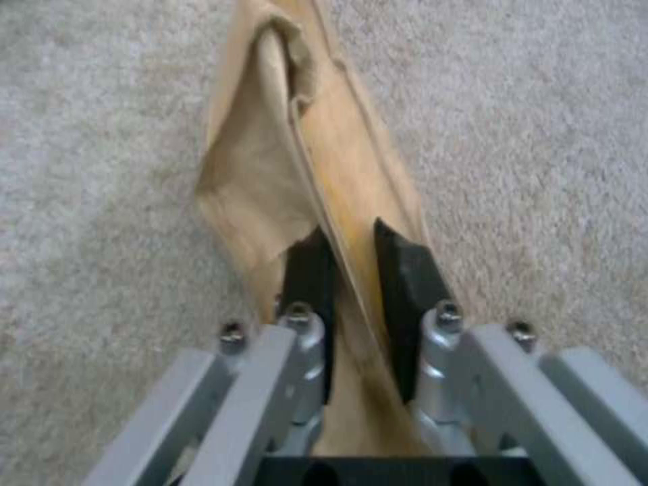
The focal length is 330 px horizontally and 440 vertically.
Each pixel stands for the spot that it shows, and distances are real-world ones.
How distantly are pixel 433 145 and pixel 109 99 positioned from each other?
154mm

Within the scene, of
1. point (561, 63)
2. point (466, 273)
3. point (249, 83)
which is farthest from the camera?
point (561, 63)

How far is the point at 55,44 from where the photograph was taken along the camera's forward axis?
141 millimetres

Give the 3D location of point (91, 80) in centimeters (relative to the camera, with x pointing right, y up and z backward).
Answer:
(-10.1, 5.4, -14.2)

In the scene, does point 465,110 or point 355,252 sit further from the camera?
point 465,110

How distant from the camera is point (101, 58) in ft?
0.475

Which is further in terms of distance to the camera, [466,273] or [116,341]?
[466,273]

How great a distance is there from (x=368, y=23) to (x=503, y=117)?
8.8cm

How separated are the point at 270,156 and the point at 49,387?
0.099m

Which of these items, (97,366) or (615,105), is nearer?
(97,366)

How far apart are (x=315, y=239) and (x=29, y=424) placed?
0.109 metres

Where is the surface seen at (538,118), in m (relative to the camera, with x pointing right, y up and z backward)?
(0.127, 0.057, -0.195)

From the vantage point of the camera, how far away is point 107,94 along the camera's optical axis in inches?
5.58

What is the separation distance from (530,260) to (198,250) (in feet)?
0.537

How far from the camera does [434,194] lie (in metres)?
0.167

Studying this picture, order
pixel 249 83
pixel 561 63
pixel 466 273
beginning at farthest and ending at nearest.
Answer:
1. pixel 561 63
2. pixel 466 273
3. pixel 249 83

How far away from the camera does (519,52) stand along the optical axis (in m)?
0.203

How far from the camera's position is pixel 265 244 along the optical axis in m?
0.134

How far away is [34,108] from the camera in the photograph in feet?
0.440

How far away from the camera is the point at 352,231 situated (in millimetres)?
124

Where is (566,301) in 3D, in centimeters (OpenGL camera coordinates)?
(12.6, -2.2, -17.1)

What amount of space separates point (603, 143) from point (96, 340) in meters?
0.279

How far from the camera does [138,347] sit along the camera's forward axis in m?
0.124
